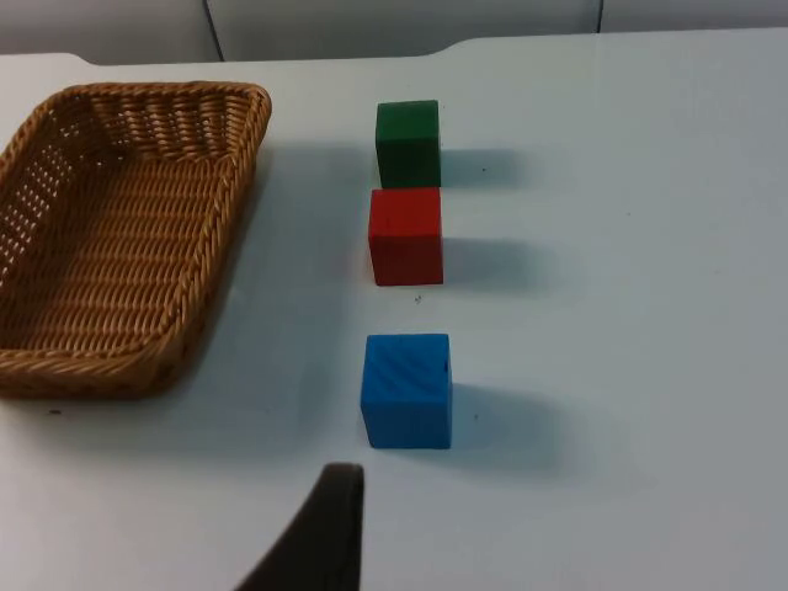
The width of the blue cube at (406, 389) is 5.0 centimeters.
In this photo, of the red cube at (406, 235) and the blue cube at (406, 389), the one closer to the camera is the blue cube.
The distance between the lens and the green cube at (406, 144) is 56.6 centimeters.
